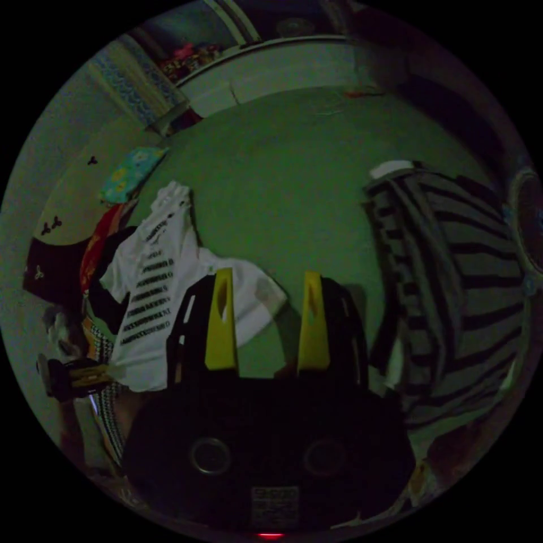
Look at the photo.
camera range gap pixel [356, 148] over pixel [394, 343] ... 175 millimeters
pixel [331, 236] z-depth ... 318 millimeters
camera proximity pixel [262, 136] vs pixel [411, 305] ... Pixel [411, 305]
pixel [313, 264] z distance from camera ... 314 millimeters
distance camera to pixel [202, 218] ... 464 millimeters
